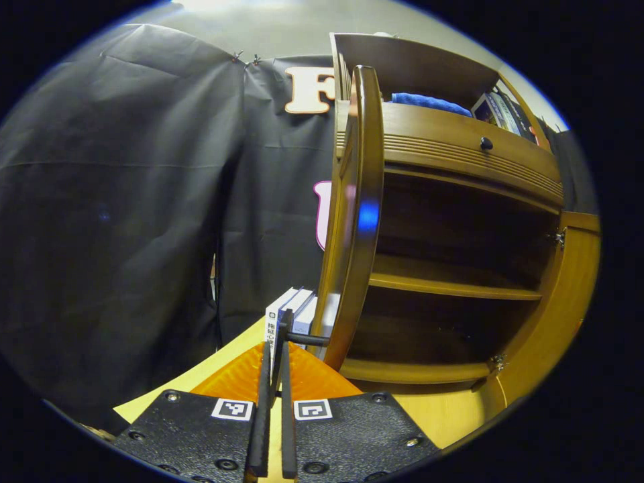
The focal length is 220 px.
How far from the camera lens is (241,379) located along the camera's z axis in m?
0.073

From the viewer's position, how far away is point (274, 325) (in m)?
0.219

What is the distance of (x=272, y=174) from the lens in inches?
16.54

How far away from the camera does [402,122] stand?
181 millimetres

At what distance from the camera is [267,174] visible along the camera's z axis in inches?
16.45

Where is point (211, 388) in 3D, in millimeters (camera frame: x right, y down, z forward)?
(-43, 73, 62)

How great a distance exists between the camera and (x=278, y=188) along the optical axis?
1.395ft

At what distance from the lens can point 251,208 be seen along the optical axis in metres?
0.414

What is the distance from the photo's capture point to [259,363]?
0.088 m

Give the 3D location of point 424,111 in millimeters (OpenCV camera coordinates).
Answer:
(122, -158, 174)

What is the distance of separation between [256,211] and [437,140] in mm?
355

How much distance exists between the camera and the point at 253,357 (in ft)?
0.312

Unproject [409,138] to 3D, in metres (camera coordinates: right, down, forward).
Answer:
(0.094, -0.116, 0.182)
